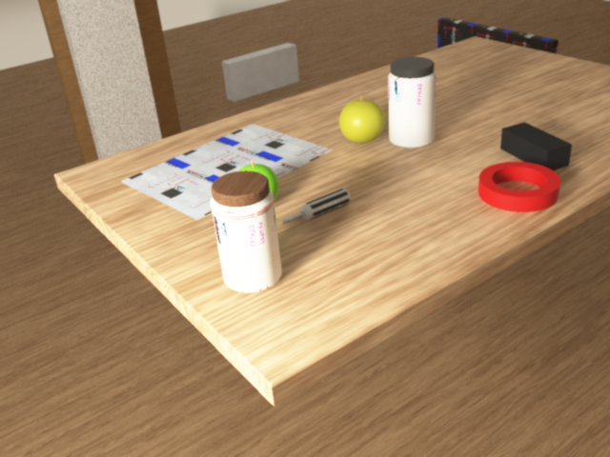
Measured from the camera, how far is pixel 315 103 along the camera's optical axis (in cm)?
134.0

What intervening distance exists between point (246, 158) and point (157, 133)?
58.52 inches

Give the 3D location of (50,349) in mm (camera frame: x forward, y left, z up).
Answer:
(2026, 785, -374)

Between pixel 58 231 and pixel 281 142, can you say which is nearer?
pixel 281 142

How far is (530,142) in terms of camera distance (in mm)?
1018

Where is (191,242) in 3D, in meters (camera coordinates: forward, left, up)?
(0.913, 0.158, -0.019)

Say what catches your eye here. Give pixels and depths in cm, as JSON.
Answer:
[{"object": "block", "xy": [536, 146], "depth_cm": 100.8}, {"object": "jar", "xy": [412, 102], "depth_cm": 106.9}]

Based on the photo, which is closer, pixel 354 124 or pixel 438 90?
pixel 354 124

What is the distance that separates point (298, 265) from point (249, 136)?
442mm

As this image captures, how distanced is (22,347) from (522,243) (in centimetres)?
170.3

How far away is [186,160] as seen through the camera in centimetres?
114.8

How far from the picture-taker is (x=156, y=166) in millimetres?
1138

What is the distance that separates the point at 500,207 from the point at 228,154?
48.1cm

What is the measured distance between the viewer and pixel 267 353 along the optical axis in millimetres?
705

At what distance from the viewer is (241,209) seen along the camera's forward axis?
73.8 centimetres

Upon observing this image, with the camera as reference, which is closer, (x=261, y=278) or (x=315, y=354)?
(x=315, y=354)

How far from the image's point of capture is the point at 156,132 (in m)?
2.523

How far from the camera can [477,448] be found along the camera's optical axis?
1586mm
